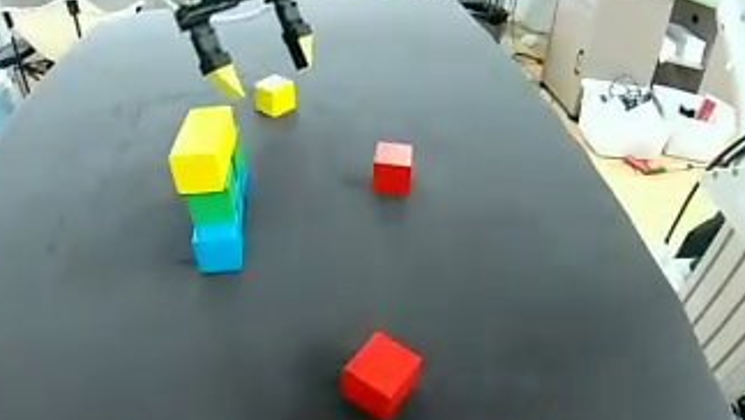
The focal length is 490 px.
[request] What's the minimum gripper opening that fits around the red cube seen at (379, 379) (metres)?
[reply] My estimate is 0.034 m.
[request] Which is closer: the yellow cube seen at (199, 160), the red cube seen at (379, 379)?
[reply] Should be the red cube.
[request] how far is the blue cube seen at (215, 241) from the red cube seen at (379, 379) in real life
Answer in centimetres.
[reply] Best guess: 14.5 cm.
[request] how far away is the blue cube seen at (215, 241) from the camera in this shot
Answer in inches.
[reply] It's about 12.5 in away.
